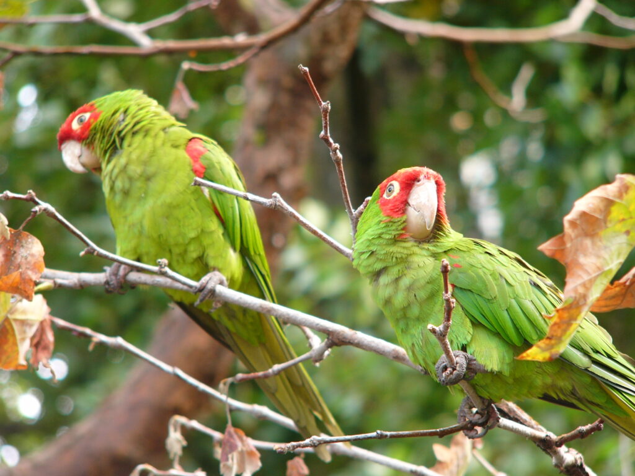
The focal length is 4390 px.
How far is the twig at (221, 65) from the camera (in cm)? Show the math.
Endpoints: (180, 68), (259, 52)
Physical size ≈ 5.6 cm
Size in pixels = √((259 − 180)² + (68 − 52)²) = 81 px
Depth = focal length × physical size ÷ size in pixels = 4390 × 5.6 ÷ 81 = 303.5 cm
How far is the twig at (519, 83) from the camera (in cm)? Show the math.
Endpoints: (462, 45), (545, 117)
Physical size ≈ 8.8 cm
Size in pixels = √((545 − 462)² + (117 − 45)²) = 110 px
Depth = focal length × physical size ÷ size in pixels = 4390 × 8.8 ÷ 110 = 351.2 cm
